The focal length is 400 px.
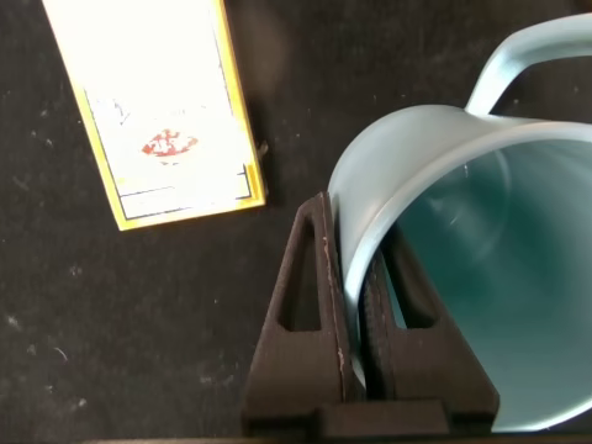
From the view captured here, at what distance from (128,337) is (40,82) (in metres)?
0.118

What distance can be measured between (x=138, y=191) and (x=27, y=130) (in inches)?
2.27

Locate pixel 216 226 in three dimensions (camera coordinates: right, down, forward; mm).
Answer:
(-35, 2, 176)

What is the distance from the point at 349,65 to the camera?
155 mm

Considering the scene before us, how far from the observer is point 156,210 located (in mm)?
158

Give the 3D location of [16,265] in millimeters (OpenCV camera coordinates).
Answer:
(-127, 20, 183)

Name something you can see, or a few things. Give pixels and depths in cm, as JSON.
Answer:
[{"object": "pale teal mug", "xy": [561, 271], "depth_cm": 12.1}, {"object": "flat cream-and-gold card box", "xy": [160, 111], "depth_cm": 14.4}]

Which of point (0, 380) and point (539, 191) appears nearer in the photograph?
point (539, 191)

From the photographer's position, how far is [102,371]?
7.84 inches

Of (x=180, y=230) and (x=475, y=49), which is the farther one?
(x=180, y=230)

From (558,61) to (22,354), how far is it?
0.272 meters

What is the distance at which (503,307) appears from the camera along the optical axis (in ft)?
0.432

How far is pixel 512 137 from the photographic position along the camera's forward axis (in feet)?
0.251

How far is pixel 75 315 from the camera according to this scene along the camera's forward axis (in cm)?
19.0

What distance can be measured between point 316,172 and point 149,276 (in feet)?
0.293

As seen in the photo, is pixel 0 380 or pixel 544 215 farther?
pixel 0 380

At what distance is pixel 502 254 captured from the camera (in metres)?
0.144

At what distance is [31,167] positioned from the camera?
0.171 meters
